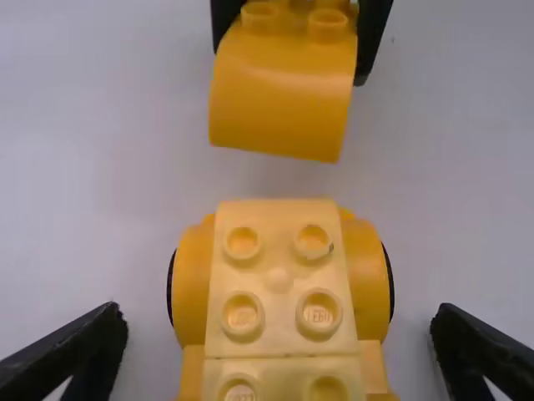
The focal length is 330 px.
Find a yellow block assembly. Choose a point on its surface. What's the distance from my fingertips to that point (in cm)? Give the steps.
Where the fingertips would meet: pixel (275, 322), depth ≈ 9.5 cm
Yellow block assembly: pixel (279, 296), depth ≈ 7.2 cm
Ahead = object depth − fingertip depth = 7.2 − 9.5 = -2.3 cm
Right of the fingertips ≈ 0.1 cm
Down from the fingertips ≈ -1.4 cm
Straight-line distance = √(ahead² + right² + down²) = √((-2.3)² + 0.1² + (-1.4)²) = 2.7 cm
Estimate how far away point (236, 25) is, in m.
0.08
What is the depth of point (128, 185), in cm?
14.2
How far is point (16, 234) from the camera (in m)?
0.13
